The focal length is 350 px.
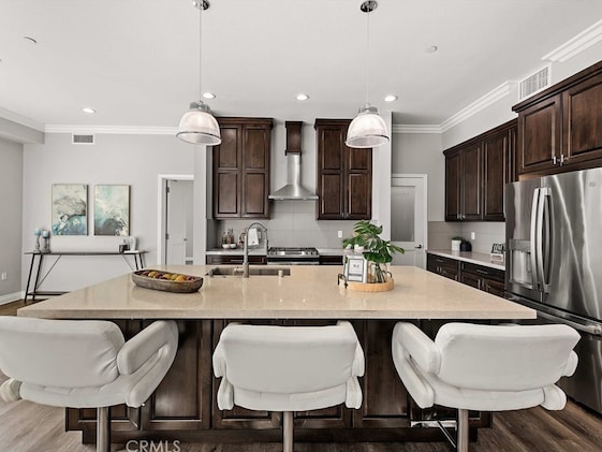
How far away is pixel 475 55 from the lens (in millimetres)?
3180

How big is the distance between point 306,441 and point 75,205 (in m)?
5.40

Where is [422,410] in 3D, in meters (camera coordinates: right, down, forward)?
(0.69, 1.06, 1.98)

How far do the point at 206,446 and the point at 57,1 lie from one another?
3.11m

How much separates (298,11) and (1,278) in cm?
582

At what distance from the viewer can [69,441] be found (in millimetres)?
2061

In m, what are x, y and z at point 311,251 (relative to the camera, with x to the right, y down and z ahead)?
(0.15, 0.36, 4.90)

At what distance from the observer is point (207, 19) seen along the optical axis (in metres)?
2.64

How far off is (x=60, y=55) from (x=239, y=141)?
226cm

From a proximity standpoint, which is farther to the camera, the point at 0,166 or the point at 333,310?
the point at 0,166

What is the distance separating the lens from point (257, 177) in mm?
5027

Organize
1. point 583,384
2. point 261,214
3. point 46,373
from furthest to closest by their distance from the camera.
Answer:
point 261,214, point 583,384, point 46,373

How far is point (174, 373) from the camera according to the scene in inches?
77.5

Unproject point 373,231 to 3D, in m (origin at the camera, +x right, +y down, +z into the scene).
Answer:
(0.44, 0.03, 2.09)

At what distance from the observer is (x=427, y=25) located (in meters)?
2.69

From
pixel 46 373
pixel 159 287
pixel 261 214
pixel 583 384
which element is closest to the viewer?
pixel 46 373

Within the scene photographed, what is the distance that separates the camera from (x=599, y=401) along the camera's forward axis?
2.30m

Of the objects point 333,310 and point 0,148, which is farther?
point 0,148

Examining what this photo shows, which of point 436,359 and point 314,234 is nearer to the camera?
point 436,359

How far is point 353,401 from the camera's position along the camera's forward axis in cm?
145

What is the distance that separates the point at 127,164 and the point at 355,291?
16.4ft

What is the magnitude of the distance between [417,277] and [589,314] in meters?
1.13

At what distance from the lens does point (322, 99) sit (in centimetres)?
431
